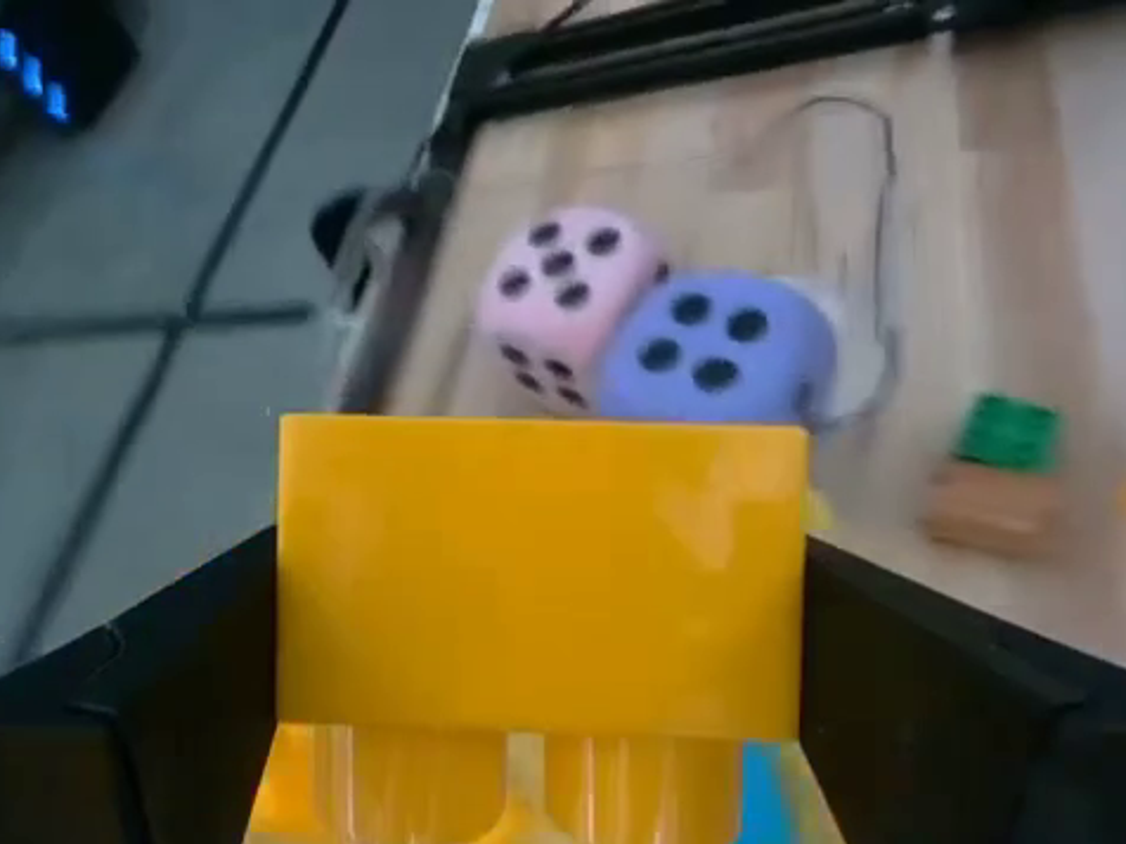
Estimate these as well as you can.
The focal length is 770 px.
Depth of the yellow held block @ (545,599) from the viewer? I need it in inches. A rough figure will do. 4 inches
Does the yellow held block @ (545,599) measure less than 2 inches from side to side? yes
